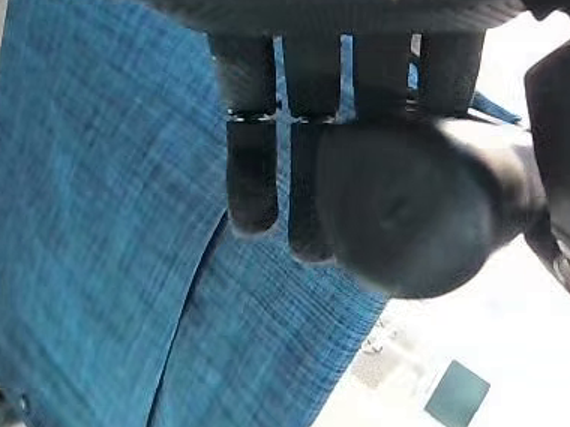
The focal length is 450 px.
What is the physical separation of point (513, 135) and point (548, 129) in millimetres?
16

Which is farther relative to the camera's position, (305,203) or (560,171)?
(305,203)

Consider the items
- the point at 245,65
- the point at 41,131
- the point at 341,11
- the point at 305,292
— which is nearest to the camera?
the point at 341,11

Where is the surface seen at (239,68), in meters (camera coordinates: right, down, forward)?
(-0.012, -0.040, 0.125)

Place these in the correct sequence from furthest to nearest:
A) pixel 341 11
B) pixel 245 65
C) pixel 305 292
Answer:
pixel 305 292, pixel 245 65, pixel 341 11

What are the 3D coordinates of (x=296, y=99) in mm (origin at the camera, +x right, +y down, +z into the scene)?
(3, -33, 131)

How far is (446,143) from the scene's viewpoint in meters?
0.07

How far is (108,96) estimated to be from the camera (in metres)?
0.35

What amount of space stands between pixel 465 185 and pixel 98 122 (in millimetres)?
343

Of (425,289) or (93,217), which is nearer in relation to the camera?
(425,289)

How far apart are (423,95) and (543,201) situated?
5.6cm

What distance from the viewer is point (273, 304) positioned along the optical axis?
30.2cm

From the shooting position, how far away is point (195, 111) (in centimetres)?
31.7

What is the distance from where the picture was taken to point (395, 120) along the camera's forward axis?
3.20 inches

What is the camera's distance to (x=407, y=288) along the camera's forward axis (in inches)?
3.05

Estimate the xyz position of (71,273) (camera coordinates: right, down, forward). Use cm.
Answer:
(-17.3, 4.8, 40.7)

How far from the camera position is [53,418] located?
17.73 inches

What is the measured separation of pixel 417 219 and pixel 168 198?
0.28 meters

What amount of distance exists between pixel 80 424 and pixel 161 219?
21.3cm

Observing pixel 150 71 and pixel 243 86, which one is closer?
pixel 243 86

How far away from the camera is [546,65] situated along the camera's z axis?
0.207ft

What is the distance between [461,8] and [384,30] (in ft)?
0.04

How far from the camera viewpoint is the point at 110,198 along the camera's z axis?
1.201 ft
